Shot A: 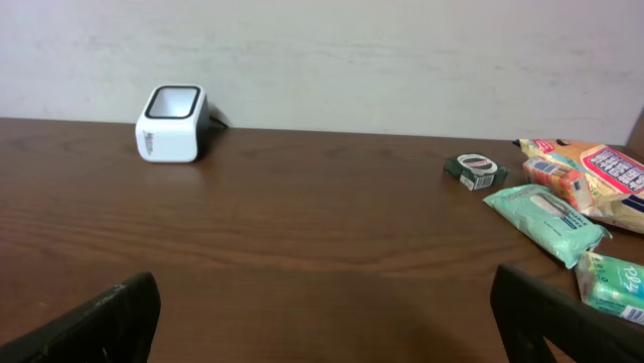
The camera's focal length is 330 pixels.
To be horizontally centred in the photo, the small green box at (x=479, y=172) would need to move left.
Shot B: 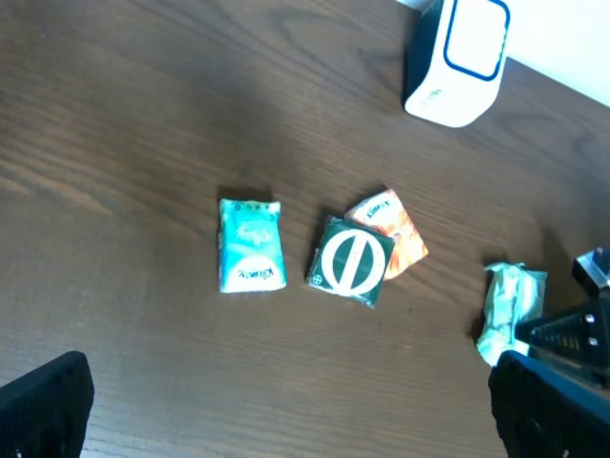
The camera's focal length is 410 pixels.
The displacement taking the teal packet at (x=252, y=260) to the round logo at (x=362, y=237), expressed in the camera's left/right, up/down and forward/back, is 9.3 cm to the right, 1.8 cm up and 3.0 cm forward.
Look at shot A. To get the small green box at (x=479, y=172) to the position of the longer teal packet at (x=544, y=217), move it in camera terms 2.9 cm to the right, 5.2 cm down and 9.1 cm back.
